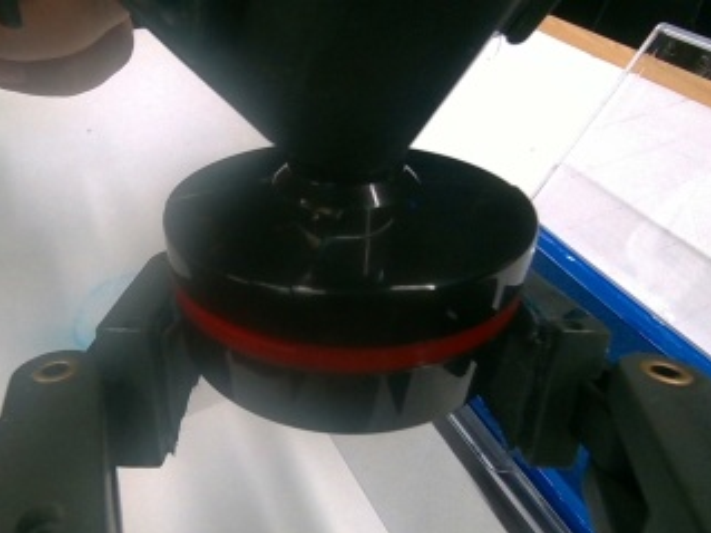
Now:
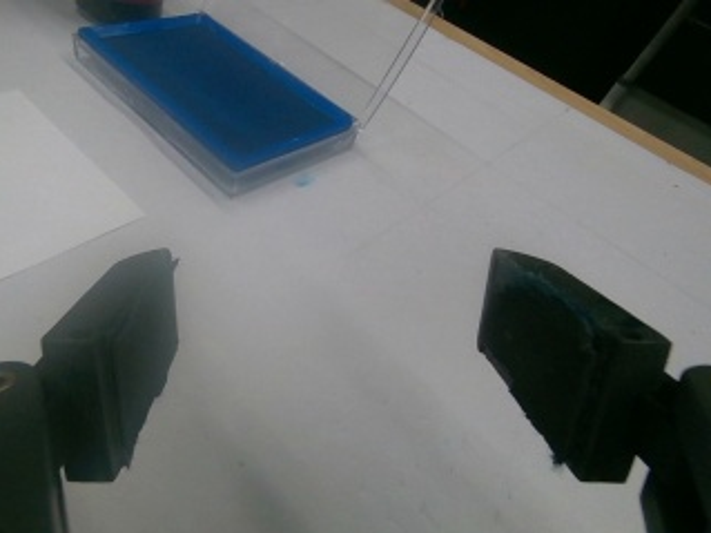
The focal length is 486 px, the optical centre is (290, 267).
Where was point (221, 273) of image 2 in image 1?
out of view
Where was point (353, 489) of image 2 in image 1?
out of view
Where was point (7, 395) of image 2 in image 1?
on the gripper
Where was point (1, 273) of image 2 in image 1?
out of view
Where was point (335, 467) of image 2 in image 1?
out of view
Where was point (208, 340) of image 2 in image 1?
out of view
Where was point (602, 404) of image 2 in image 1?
on the gripper
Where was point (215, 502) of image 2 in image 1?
out of view
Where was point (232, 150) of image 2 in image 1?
out of view
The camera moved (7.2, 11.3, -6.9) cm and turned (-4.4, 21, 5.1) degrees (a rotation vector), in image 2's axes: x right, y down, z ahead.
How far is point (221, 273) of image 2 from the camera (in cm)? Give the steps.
In image 1: out of view, so can't triangulate
Depth by eye ≈ 18.6 cm
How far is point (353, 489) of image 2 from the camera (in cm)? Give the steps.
In image 1: out of view, so can't triangulate
Depth by eye ≈ 14.1 cm
